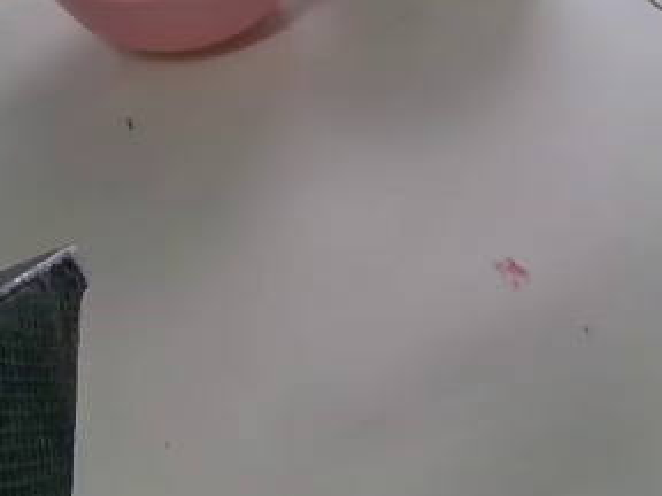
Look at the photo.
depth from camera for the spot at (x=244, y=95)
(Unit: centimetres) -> 38.4 cm or so.
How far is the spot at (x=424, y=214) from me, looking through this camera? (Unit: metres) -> Maybe 0.327 m.
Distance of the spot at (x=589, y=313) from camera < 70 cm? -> yes
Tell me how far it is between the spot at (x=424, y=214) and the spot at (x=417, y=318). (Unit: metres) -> About 0.045 m, straight-line.
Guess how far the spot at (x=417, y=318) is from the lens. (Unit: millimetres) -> I'd say 299 mm.
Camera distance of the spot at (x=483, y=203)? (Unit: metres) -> 0.330 m from the camera.
